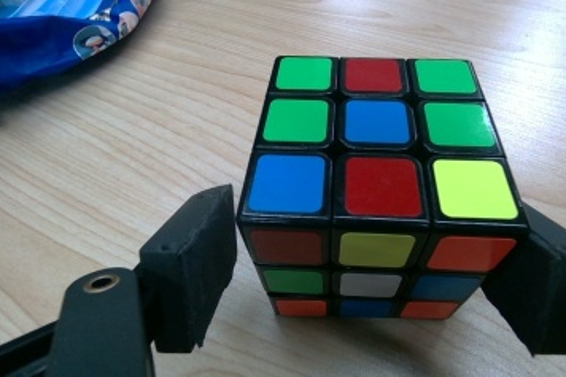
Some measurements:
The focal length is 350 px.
- Tell me if the scrambled multicoloured puzzle cube at (380, 215) would slide into a 25 millimetres opening without touching the sides. Answer in JSON.
- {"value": false}
- Figure out the length of the scrambled multicoloured puzzle cube at (380, 215). Answer in millimeters. Answer in JSON.
- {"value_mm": 73}
- Need to know the nearer one: the blue pack at (48, 31) or the scrambled multicoloured puzzle cube at (380, 215). Answer in JSON.
- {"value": "scrambled multicoloured puzzle cube"}
